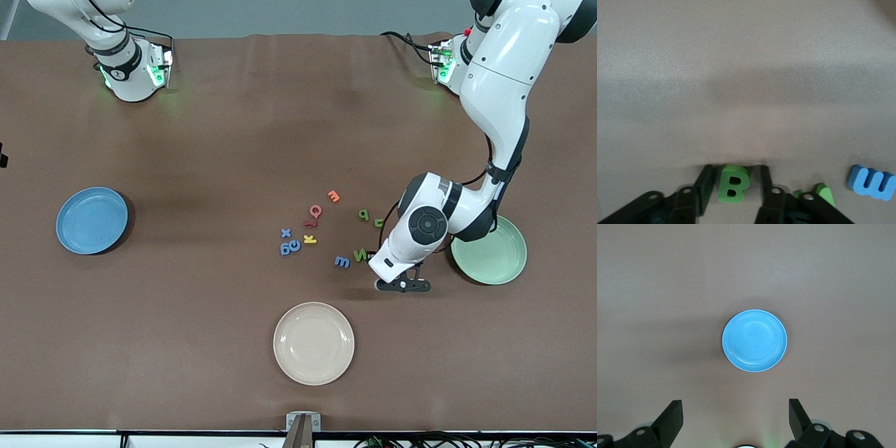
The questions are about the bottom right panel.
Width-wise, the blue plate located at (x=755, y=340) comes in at 198 millimetres.
